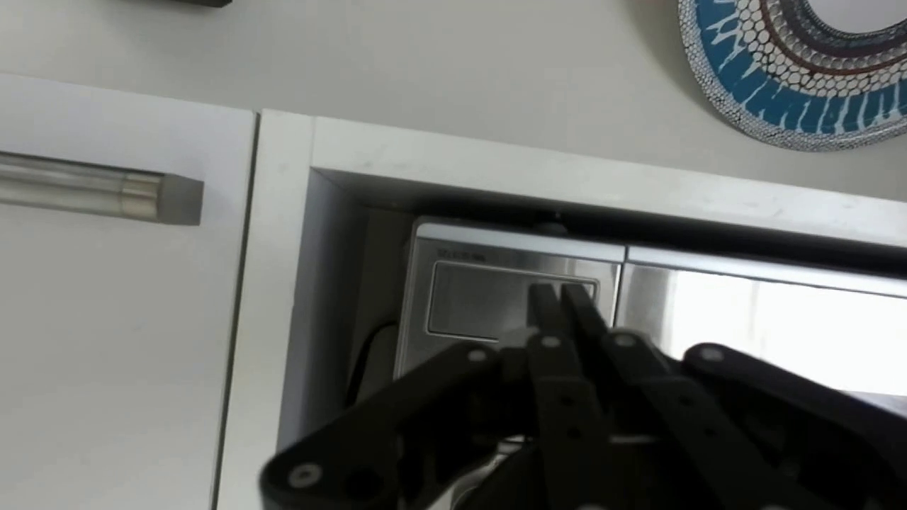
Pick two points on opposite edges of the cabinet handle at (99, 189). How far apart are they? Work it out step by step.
Actual size: about 1.5 cm
Opposite edges: (96, 215), (103, 165)
Size in the image = sqrt((103 - 96)^2 + (215 - 165)^2) = 50 px
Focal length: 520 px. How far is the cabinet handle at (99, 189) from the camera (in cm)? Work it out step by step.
Distance = focal length * actual size / size in the image = 520 * 1.5 / 50 = 15.6 cm
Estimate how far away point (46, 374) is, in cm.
18.6
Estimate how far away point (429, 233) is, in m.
0.20
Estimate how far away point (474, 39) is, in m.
0.56
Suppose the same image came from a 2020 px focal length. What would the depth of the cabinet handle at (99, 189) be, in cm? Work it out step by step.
Distance = focal length * actual size / size in the image = 2020 * 1.5 / 50 = 60.6 cm
